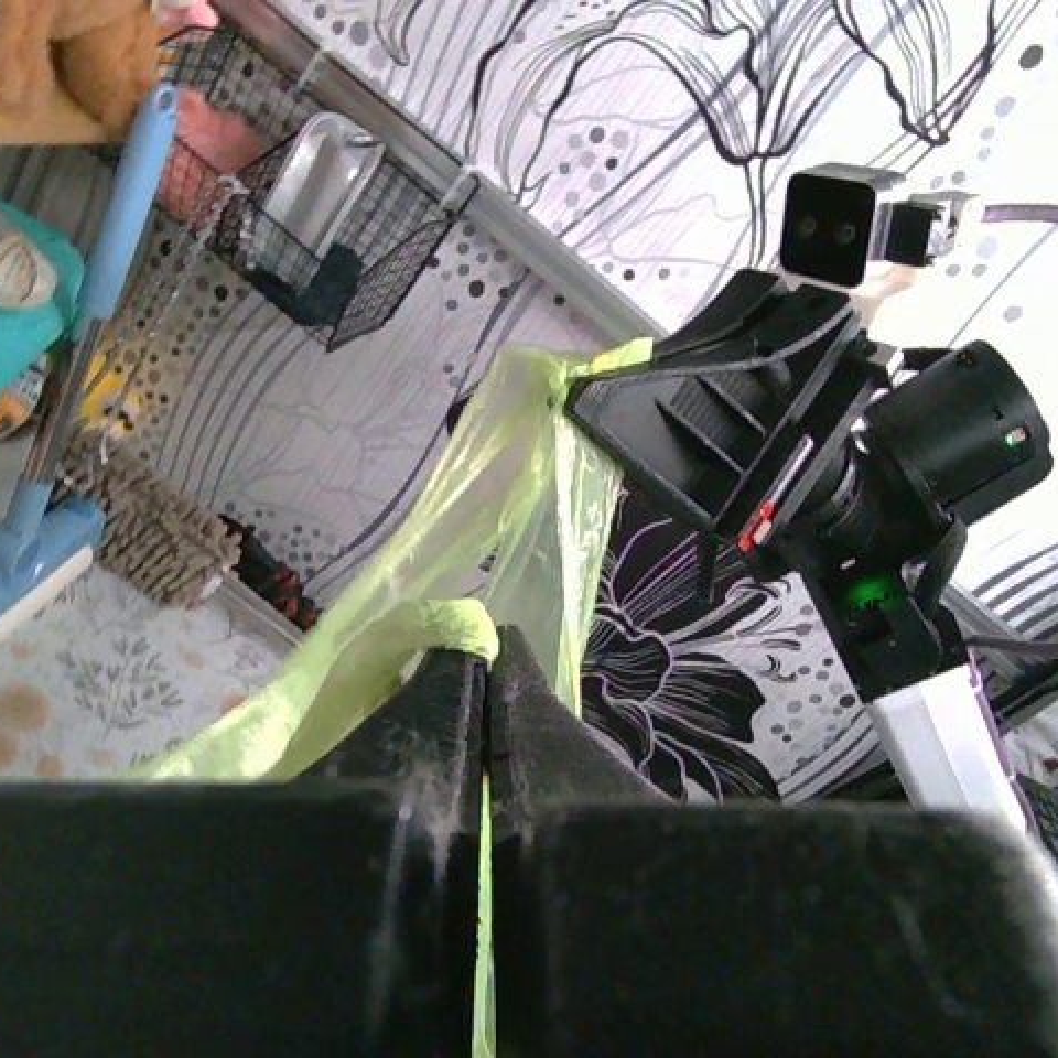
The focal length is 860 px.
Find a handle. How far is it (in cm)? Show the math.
Location: (150, 137)
Opposite edges: (91, 317), (168, 85)
Apparent size = √((168 − 91)² + (317 − 85)²) = 244 px
Actual size ≈ 15.5 cm
Depth = focal length × actual size / apparent size = 860 × 15.5 / 244 = 54.6 cm
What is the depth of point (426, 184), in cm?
73.0
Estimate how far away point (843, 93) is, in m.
0.65
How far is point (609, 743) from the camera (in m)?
0.94
